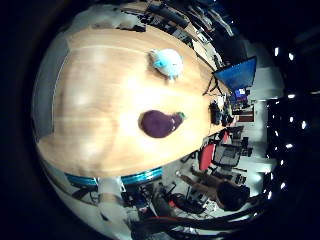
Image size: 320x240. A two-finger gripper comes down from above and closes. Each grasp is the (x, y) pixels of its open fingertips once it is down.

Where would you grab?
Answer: [[167, 112], [167, 137]]

